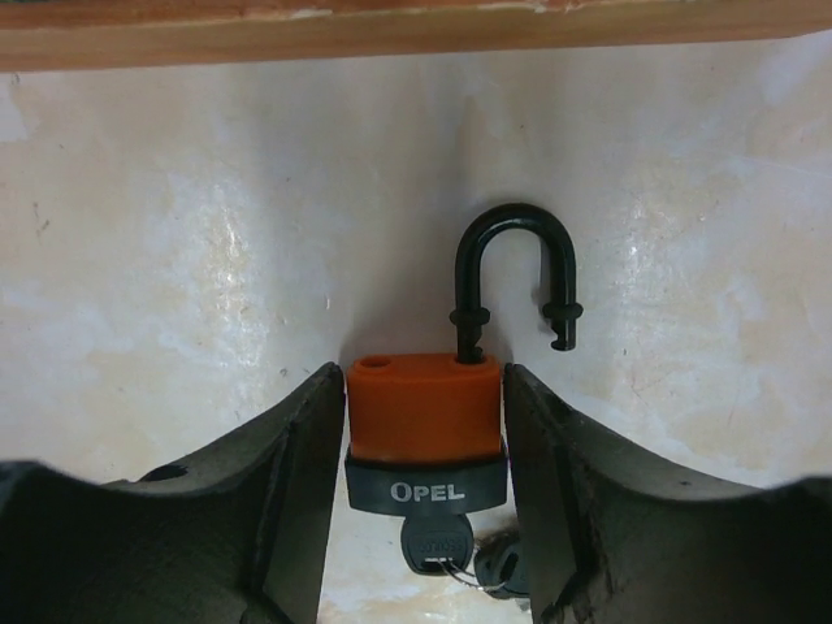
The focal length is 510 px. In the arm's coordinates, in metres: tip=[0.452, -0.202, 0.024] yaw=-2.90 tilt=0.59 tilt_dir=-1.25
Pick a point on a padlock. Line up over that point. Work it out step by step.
Padlock: pixel (424, 410)
Where the gripper would land: (425, 378)
Gap right in the picture ~ 0.001 m
Gap up in the picture ~ -0.001 m
Picture right, in the arm's axes = (cos(yaw), sin(yaw)) = (cos(-2.90), sin(-2.90)) = (-0.971, -0.239)
Picture up, in the arm's axes = (-sin(yaw), cos(yaw)) = (0.239, -0.971)
Move = gap right * picture right + gap up * picture up = 0.001 * (-0.971, -0.239) + (-0.001) * (0.239, -0.971) = (-0.001, 0.001) m
Goal = tip + move = (0.452, -0.202) + (-0.001, 0.001) = (0.451, -0.201) m
Length of the move = sqrt((-0.001)**2 + 0.001**2) = 0.001 m
Lined up already (within 0.02 m)? 0.001 < 0.02, so yes
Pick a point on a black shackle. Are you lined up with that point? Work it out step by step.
Black shackle: pixel (515, 229)
Where the gripper would land: (425, 378)
Gap right in the picture ~ 0.024 m
Gap up in the picture ~ 0.043 m
Picture right, in the arm's axes = (cos(yaw), sin(yaw)) = (cos(-2.90), sin(-2.90)) = (-0.971, -0.239)
Picture up, in the arm's axes = (-sin(yaw), cos(yaw)) = (0.239, -0.971)
Move = gap right * picture right + gap up * picture up = 0.024 * (-0.971, -0.239) + 0.043 * (0.239, -0.971) = (-0.013, -0.047) m
Goal = tip + move = (0.452, -0.202) + (-0.013, -0.047) = (0.439, -0.249) m
Length of the move = sqrt((-0.013)**2 + (-0.047)**2) = 0.049 m
Lined up (within 0.02 m)? 0.049 >= 0.02, so no
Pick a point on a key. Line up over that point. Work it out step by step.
Key: pixel (429, 540)
Where the gripper would land: (425, 378)
Gap right in the picture ~ 0.002 m
Gap up in the picture ~ -0.048 m
Picture right, in the arm's axes = (cos(yaw), sin(yaw)) = (cos(-2.90), sin(-2.90)) = (-0.971, -0.239)
Picture up, in the arm's axes = (-sin(yaw), cos(yaw)) = (0.239, -0.971)
Move = gap right * picture right + gap up * picture up = 0.002 * (-0.971, -0.239) + (-0.048) * (0.239, -0.971) = (-0.013, 0.046) m
Goal = tip + move = (0.452, -0.202) + (-0.013, 0.046) = (0.439, -0.156) m
Length of the move = sqrt((-0.013)**2 + 0.046**2) = 0.048 m
Lined up already (within 0.02 m)? 0.048 >= 0.02, so no
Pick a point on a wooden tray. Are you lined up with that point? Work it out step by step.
Wooden tray: pixel (390, 27)
Where the gripper would land: (425, 378)
Gap right in the picture ~ -0.006 m
Gap up in the picture ~ 0.089 m
Picture right, in the arm's axes = (cos(yaw), sin(yaw)) = (cos(-2.90), sin(-2.90)) = (-0.971, -0.239)
Picture up, in the arm's axes = (-sin(yaw), cos(yaw)) = (0.239, -0.971)
Move = gap right * picture right + gap up * picture up = -0.006 * (-0.971, -0.239) + 0.089 * (0.239, -0.971) = (0.027, -0.085) m
Goal = tip + move = (0.452, -0.202) + (0.027, -0.085) = (0.479, -0.287) m
Length of the move = sqrt(0.027**2 + (-0.085)**2) = 0.089 m
Lined up (within 0.02 m)? 0.089 >= 0.02, so no
